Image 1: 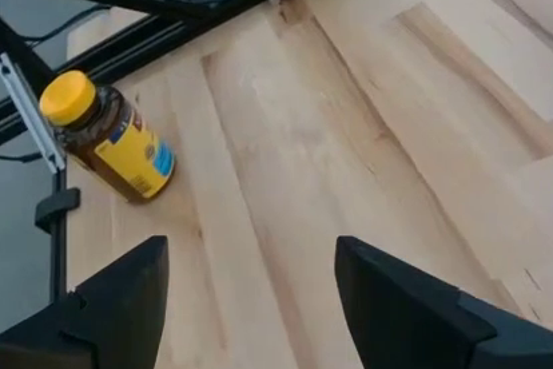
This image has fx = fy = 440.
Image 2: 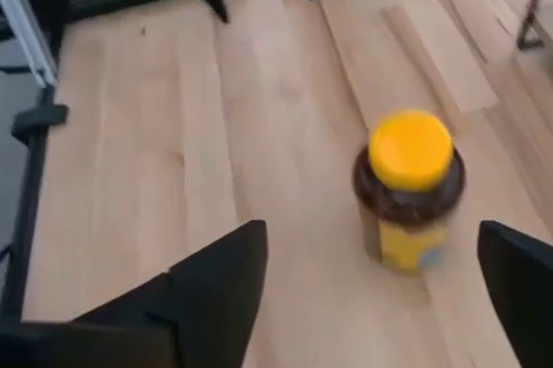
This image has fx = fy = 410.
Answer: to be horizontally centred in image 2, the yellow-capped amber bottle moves left.
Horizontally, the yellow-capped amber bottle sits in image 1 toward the left.
